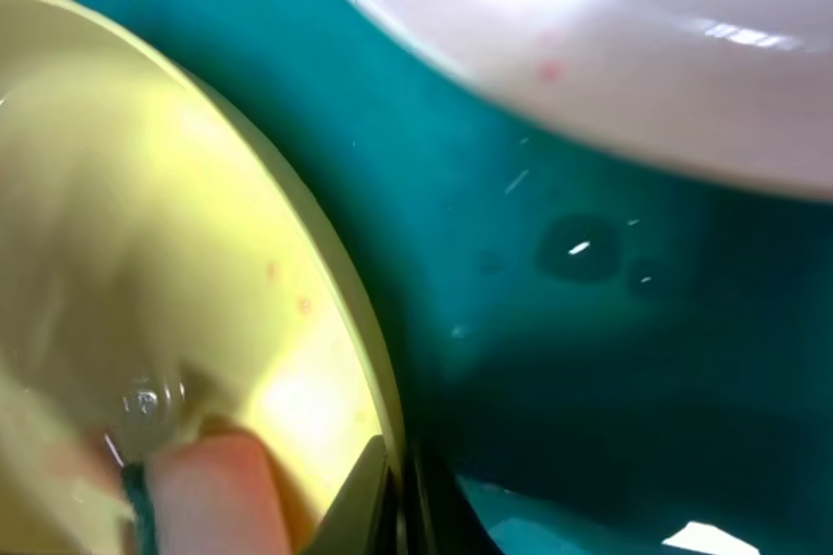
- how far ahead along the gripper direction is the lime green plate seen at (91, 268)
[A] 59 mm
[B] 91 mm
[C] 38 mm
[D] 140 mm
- A
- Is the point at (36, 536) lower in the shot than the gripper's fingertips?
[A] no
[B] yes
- B
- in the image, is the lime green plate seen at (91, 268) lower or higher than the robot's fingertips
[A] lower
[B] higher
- B
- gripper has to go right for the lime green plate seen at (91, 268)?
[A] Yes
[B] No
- B
